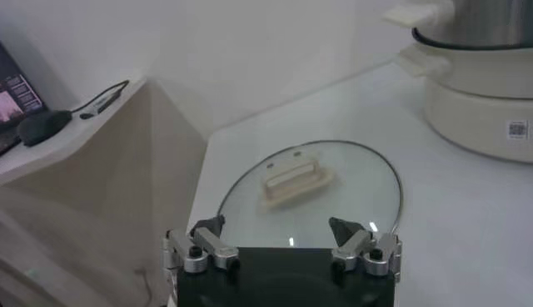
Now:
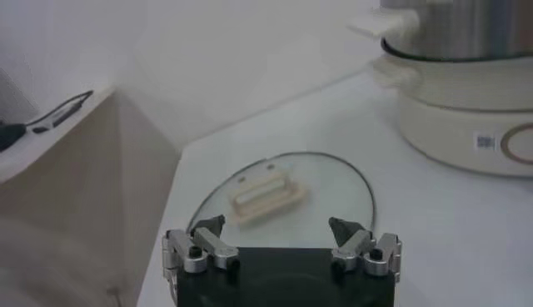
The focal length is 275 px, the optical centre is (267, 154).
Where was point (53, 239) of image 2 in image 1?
[89, 220]
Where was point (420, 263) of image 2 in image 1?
[447, 244]
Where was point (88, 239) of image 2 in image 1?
[120, 221]
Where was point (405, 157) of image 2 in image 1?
[433, 145]
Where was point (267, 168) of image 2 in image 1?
[294, 154]
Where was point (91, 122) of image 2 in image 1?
[125, 110]
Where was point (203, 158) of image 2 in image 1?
[230, 145]
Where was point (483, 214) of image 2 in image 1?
[512, 200]
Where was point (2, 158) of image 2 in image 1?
[57, 141]
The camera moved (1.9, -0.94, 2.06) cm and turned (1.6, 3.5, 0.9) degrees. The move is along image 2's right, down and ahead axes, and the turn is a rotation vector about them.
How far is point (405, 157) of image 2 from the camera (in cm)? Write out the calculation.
Same point in image 1: (433, 145)
Lens distortion: small
Corrected for the turn = (433, 145) rotated by (-1.6, -3.5, -0.9) degrees = (411, 150)
Parallax in y = 150 − 157 = -7 px, too small to triangulate
Estimated depth ≈ 39.5 cm
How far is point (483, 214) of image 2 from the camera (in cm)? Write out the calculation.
Same point in image 1: (512, 200)
Lens distortion: small
Corrected for the turn = (512, 200) rotated by (-1.6, -3.5, -0.9) degrees = (485, 202)
Parallax in y = 202 − 214 = -12 px
Pixels from centre = 202 − 154 = 48 px
Depth = (focal length × move down − pixels from centre × move ahead) / parallax = (275 × (-0.94) − 48 × 2.06) / (-12) = (-258.5 − 98.88) / (-12) = -357.38 / (-12) = 29.8 cm
